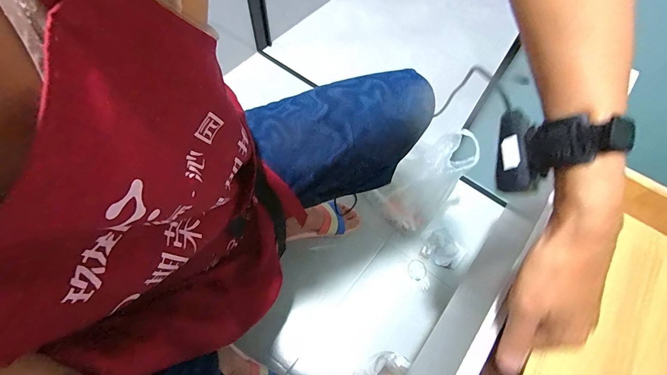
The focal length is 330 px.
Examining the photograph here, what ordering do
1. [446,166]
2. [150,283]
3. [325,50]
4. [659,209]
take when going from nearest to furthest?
[150,283] < [659,209] < [446,166] < [325,50]

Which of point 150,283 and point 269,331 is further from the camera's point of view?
point 269,331

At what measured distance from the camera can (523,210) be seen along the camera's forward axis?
0.933 metres

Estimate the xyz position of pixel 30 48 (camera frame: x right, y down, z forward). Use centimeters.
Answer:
(-13.4, -6.2, 14.4)

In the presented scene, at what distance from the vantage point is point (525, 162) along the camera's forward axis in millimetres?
265

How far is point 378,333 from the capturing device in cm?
81.1

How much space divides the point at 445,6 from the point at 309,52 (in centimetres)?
68.1

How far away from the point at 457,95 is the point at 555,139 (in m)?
0.515

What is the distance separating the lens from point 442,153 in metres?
0.772

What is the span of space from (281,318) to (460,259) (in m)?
0.488

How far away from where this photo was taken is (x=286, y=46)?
1.330 meters

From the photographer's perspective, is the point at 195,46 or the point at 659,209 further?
the point at 659,209

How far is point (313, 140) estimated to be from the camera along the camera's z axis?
54.8 centimetres

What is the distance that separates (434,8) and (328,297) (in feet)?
4.476

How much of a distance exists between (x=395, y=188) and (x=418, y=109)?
0.334 meters

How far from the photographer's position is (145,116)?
20.0cm

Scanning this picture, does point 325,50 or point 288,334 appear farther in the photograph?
point 325,50

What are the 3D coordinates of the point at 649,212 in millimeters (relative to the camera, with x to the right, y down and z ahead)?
(496, 39, 513)

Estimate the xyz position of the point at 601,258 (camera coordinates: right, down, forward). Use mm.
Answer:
(183, 48, 223)

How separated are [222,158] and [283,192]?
10.46 inches

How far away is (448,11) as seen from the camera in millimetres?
1492

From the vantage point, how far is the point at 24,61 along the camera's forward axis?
14.5 cm

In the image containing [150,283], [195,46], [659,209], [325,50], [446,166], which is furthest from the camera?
[325,50]
